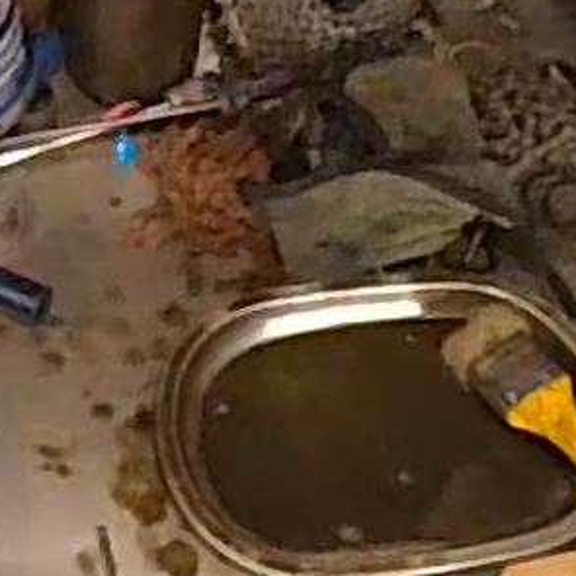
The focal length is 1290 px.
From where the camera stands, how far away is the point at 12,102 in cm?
68.8

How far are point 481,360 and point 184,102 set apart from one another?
0.218 metres

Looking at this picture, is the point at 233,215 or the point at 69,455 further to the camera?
the point at 233,215

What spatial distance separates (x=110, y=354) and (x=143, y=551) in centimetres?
11.0

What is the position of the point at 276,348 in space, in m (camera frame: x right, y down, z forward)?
(-0.006, 0.031, 0.665)

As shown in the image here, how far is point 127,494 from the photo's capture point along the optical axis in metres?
0.631

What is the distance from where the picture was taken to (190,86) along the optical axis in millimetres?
721

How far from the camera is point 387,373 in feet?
2.185

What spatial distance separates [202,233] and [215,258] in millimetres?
16

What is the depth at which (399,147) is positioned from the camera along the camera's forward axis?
678 millimetres

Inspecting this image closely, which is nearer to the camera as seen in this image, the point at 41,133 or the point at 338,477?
the point at 338,477

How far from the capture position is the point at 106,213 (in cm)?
70.0

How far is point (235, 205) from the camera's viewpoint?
0.710m

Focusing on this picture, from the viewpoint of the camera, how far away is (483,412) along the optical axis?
65.1 centimetres

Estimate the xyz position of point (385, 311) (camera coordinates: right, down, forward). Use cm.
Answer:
(5.1, 1.2, 68.1)

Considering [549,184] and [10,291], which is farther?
[549,184]

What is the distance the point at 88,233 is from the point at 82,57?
0.107 m

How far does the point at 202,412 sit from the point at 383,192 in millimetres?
149

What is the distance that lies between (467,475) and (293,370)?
10.0cm

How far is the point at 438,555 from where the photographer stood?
60.1 cm

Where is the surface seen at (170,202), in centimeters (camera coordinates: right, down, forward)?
(-6.4, -4.7, 70.5)
